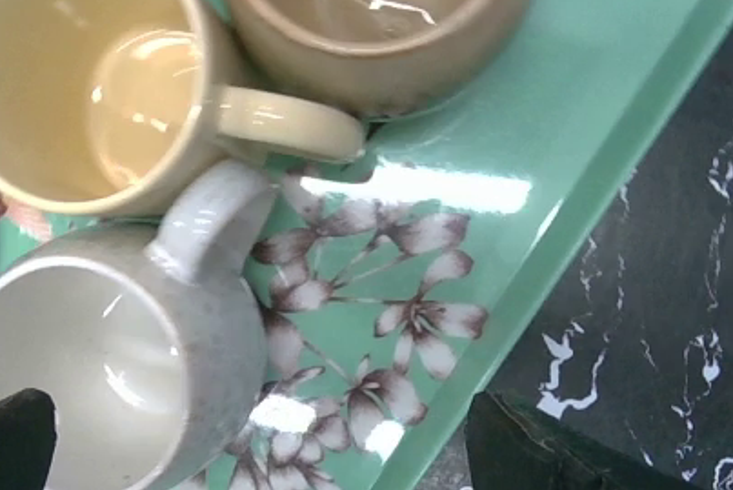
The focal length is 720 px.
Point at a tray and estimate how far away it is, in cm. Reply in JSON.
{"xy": [399, 270], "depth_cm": 28.3}
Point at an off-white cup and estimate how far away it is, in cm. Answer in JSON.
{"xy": [91, 82], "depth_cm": 27.4}
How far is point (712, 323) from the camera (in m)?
0.27
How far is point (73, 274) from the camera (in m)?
0.23
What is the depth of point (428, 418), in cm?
28.7
